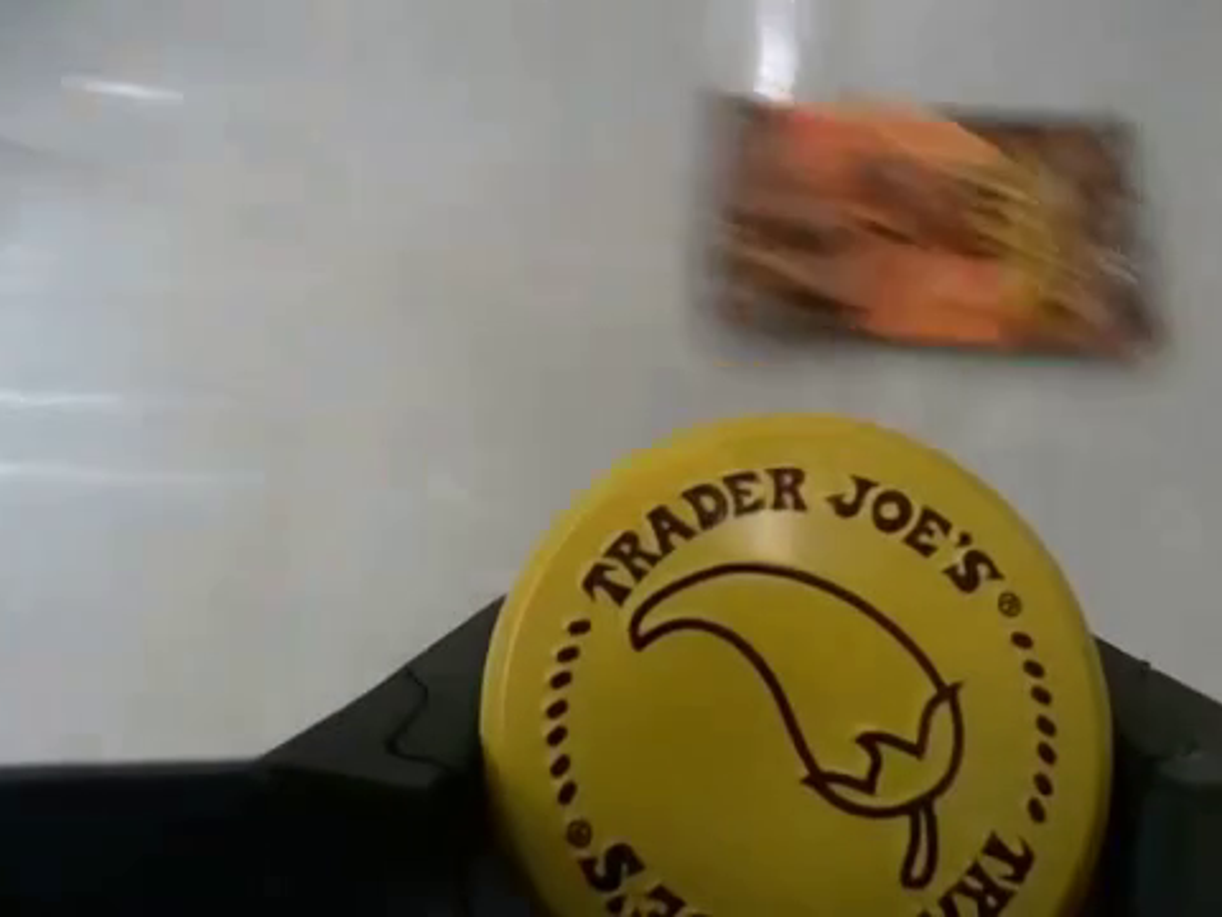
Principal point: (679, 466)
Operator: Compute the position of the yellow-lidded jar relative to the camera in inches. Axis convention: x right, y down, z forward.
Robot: (0.4, 0.6, 2.6)
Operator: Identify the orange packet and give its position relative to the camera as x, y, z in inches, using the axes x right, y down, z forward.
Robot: (2.9, -2.8, 9.5)
